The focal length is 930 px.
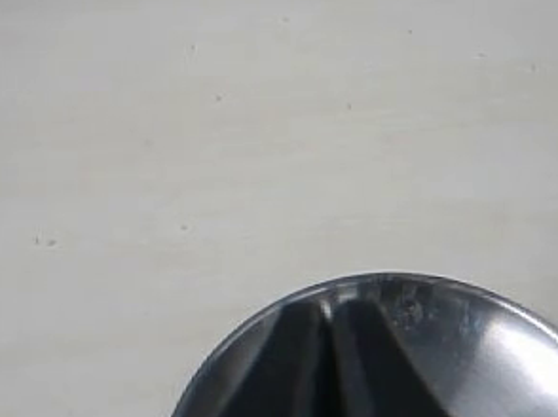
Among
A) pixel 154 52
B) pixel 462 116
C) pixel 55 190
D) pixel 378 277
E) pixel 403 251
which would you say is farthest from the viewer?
pixel 154 52

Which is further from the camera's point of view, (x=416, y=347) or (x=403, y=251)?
(x=403, y=251)

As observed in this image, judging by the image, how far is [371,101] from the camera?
0.559 meters

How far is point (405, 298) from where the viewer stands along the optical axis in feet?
1.464

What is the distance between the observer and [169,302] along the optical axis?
0.463 meters

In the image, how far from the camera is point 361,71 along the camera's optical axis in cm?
57.9

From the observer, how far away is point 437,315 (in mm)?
441

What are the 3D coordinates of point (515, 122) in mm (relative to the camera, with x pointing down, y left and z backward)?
(-51, -140, -546)

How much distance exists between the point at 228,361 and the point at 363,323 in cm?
32.0

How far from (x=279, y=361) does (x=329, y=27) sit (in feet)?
1.738

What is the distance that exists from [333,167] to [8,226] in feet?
0.576

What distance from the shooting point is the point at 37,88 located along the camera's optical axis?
57.2 cm

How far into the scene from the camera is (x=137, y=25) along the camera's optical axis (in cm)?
61.5

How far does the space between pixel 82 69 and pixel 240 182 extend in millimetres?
142

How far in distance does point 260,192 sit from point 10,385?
160 mm

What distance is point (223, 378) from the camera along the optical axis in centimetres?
41.8

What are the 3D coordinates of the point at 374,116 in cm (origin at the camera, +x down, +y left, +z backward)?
(-5.5, -5.7, -55.0)

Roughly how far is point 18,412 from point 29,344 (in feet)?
0.114

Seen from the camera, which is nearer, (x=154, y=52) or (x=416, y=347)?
(x=416, y=347)

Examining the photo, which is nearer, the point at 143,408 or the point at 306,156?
the point at 143,408

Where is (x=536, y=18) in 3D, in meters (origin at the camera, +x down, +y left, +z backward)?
(-0.128, -0.173, -0.614)

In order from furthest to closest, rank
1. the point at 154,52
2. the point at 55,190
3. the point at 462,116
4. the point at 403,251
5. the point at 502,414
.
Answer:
the point at 154,52 → the point at 462,116 → the point at 55,190 → the point at 403,251 → the point at 502,414

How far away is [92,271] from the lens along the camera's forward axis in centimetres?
47.6
